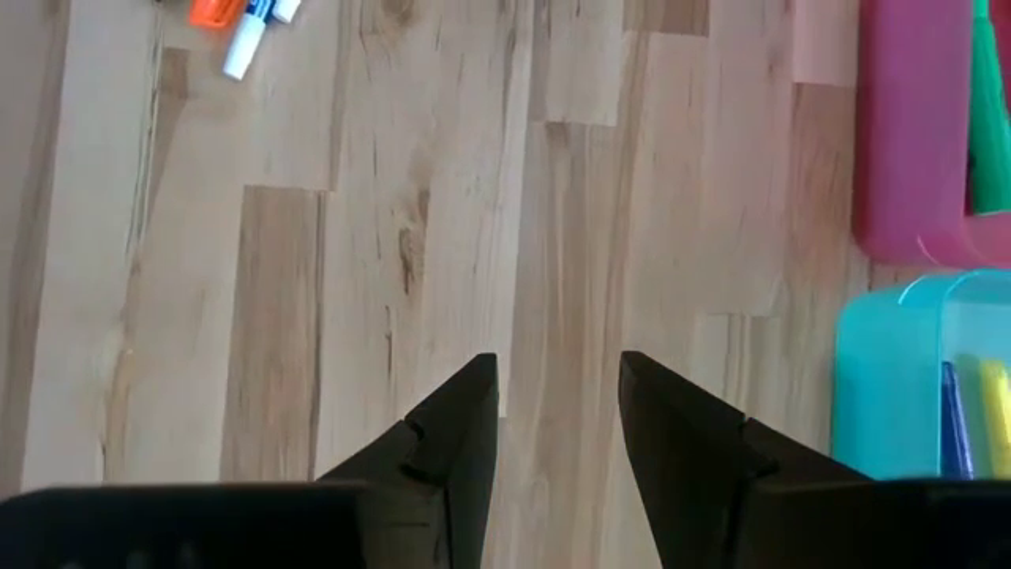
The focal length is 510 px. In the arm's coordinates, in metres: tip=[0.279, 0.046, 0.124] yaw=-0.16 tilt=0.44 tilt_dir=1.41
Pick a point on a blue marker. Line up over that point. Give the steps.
Blue marker: at (250, 29)
Where the gripper would land: (538, 345)
Offset right in the image: about -0.135 m
Offset up in the image: about 0.146 m
Image right, in the arm's axes = (cos(yaw), sin(yaw)) = (cos(-0.16), sin(-0.16)) = (0.987, -0.159)
Image up, in the arm's axes = (-sin(yaw), cos(yaw)) = (0.159, 0.987)
Move = offset right * image right + offset up * image up = -0.135 * (0.987, -0.159) + 0.146 * (0.159, 0.987) = (-0.110, 0.166) m
Target = tip + move = (0.279, 0.046) + (-0.110, 0.166) = (0.169, 0.212) m
Distance to move = sqrt((-0.110)^2 + 0.166^2) = 0.199 m
Lined up before the move (within 0.02 m)? 0.199 >= 0.02, so no
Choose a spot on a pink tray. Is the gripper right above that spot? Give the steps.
Pink tray: at (913, 226)
Where the gripper would land: (538, 345)
Offset right in the image: about 0.153 m
Offset up in the image: about 0.050 m
Image right, in the arm's axes = (cos(yaw), sin(yaw)) = (cos(-0.16), sin(-0.16)) = (0.987, -0.159)
Image up, in the arm's axes = (-sin(yaw), cos(yaw)) = (0.159, 0.987)
Move = offset right * image right + offset up * image up = 0.153 * (0.987, -0.159) + 0.050 * (0.159, 0.987) = (0.159, 0.025) m
Target = tip + move = (0.279, 0.046) + (0.159, 0.025) = (0.438, 0.071) m
Distance to move = sqrt(0.159^2 + 0.025^2) = 0.161 m
Lined up (within 0.02 m)? 0.161 >= 0.02, so no
